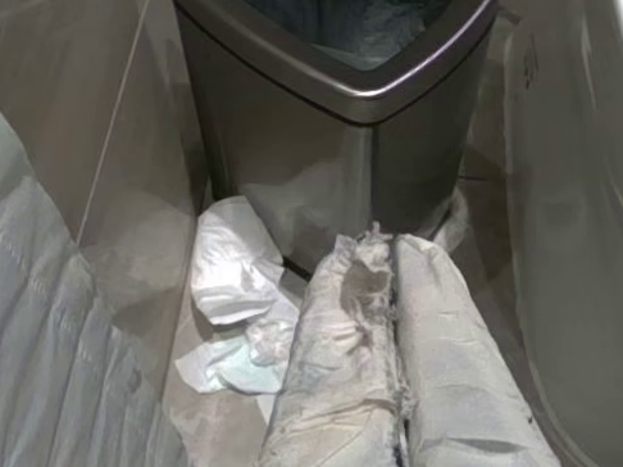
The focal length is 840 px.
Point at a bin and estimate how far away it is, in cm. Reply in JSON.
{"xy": [333, 0], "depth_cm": 73.9}
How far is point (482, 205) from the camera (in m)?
0.90
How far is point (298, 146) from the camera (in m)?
0.68
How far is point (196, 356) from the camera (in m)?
0.81
